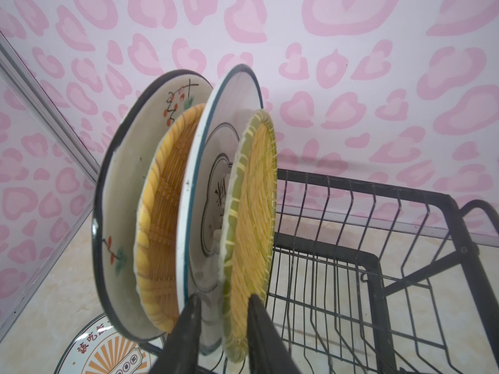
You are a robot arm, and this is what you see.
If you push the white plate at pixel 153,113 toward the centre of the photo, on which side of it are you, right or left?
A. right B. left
B
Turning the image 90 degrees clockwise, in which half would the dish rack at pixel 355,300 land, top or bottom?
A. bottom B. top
A
